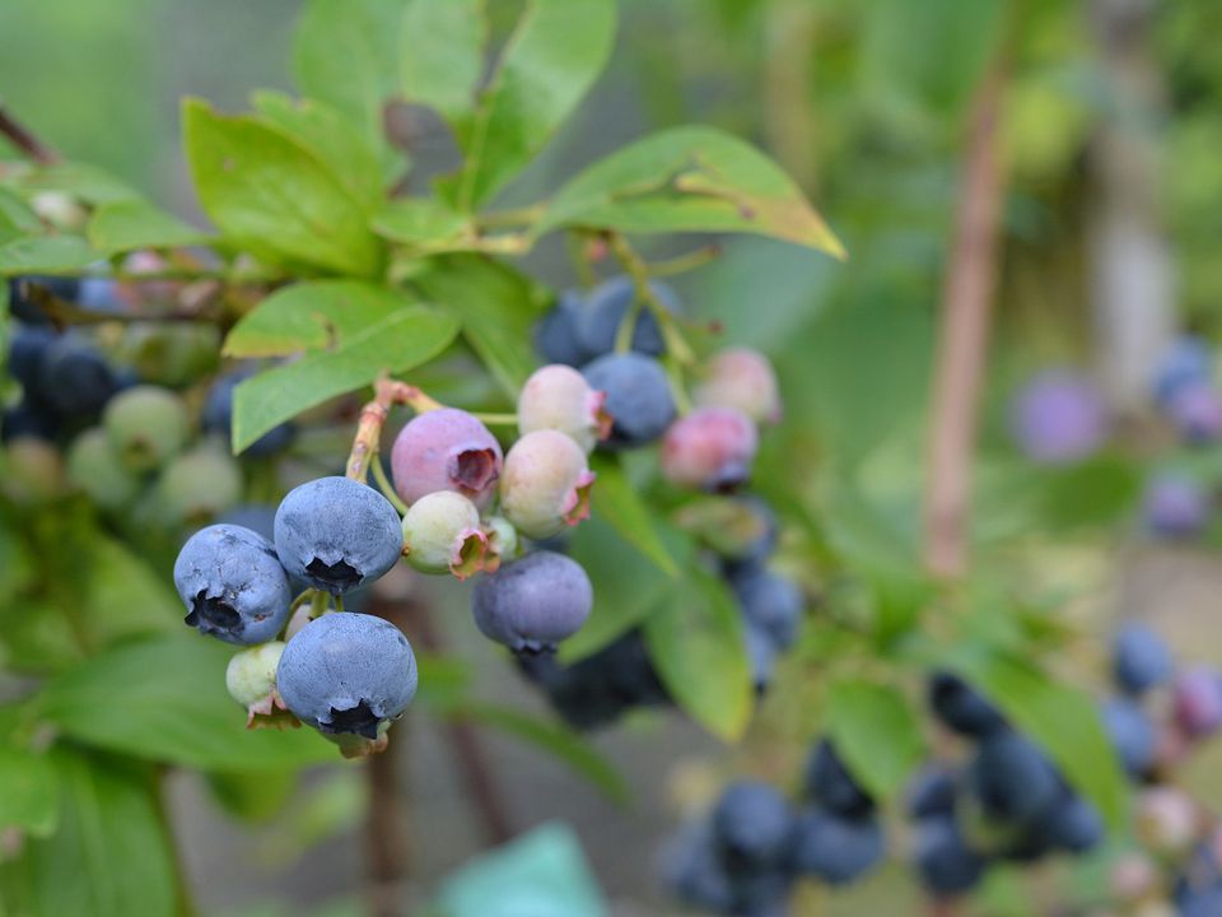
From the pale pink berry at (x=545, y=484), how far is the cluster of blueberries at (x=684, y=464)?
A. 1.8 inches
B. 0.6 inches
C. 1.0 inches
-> A.
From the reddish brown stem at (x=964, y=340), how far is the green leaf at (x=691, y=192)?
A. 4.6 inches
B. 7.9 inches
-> B.
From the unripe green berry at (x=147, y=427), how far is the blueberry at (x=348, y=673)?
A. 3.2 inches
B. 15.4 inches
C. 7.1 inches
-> A.
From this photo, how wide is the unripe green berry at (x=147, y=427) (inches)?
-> 0.5 inches.
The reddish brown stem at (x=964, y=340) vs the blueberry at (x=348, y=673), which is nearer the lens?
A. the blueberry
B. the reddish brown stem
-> A.
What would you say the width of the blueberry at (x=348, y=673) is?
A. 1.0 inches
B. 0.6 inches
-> B.
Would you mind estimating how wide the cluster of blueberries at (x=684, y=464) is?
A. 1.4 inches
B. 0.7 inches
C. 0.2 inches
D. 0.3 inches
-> A.
